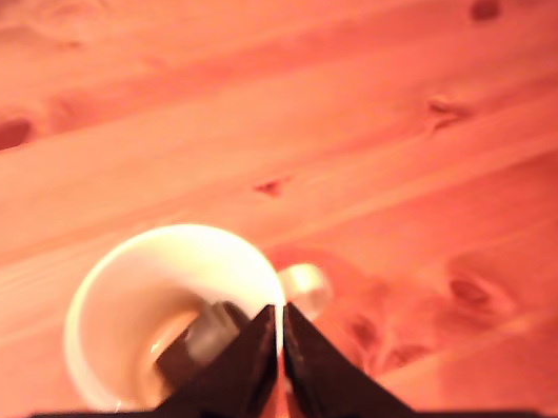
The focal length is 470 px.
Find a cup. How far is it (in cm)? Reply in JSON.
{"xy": [137, 299], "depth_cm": 21.6}
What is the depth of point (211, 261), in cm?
21.4
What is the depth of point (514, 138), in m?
0.340
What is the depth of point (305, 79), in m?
0.374
